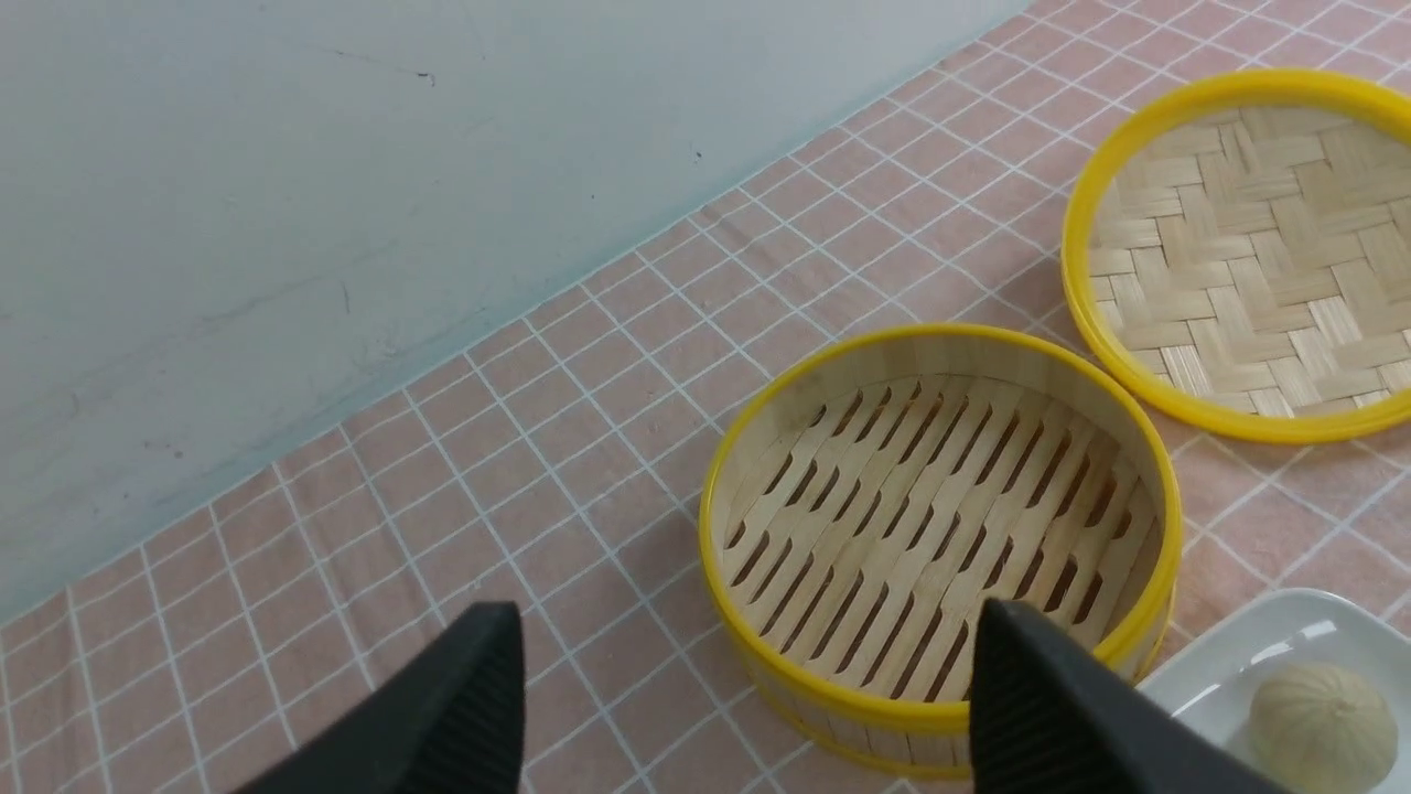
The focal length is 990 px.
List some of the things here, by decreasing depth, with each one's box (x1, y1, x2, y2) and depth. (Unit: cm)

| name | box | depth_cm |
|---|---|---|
| woven bamboo steamer lid | [1063, 69, 1411, 443] | 57.3 |
| bamboo steamer basket | [700, 324, 1182, 777] | 51.8 |
| white plate | [1138, 589, 1411, 794] | 43.8 |

